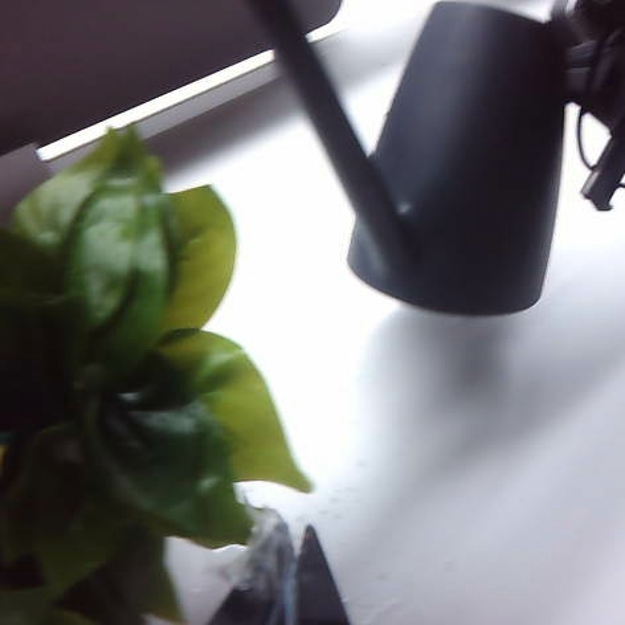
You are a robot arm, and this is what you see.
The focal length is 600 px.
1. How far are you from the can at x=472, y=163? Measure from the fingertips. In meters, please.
~0.303 m.
